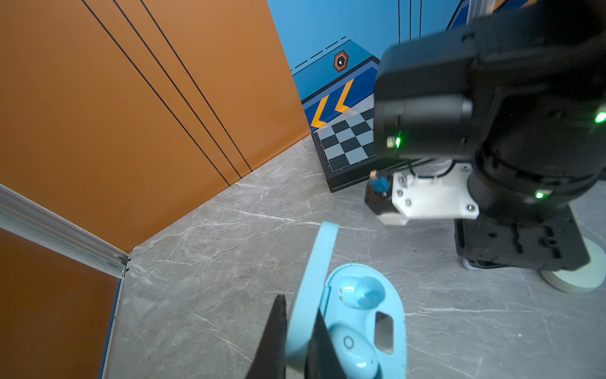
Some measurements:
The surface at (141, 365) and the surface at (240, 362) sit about 19 centimetres from each other.
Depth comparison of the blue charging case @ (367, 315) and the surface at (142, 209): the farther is the surface at (142, 209).
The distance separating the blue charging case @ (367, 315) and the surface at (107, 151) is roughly 56 centimetres.
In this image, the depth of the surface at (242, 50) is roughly 45 centimetres.
